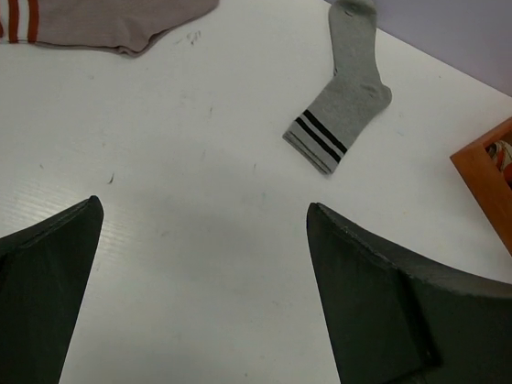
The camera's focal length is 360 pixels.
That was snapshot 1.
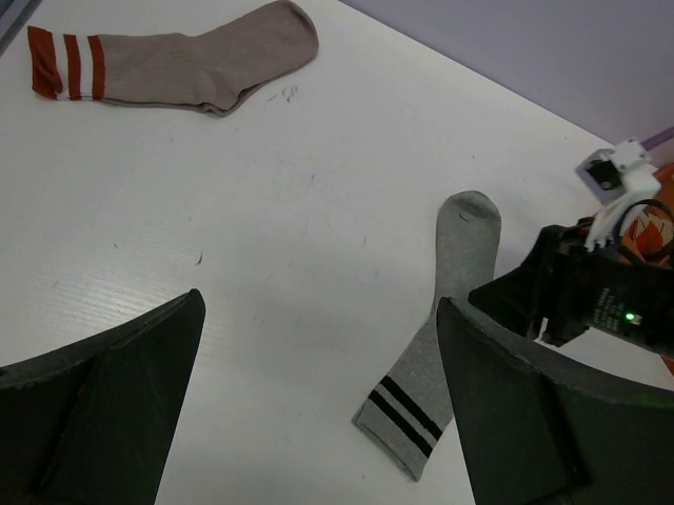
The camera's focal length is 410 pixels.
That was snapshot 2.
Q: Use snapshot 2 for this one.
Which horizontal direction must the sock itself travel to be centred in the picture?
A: right
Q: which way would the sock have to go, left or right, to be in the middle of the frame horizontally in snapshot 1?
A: left
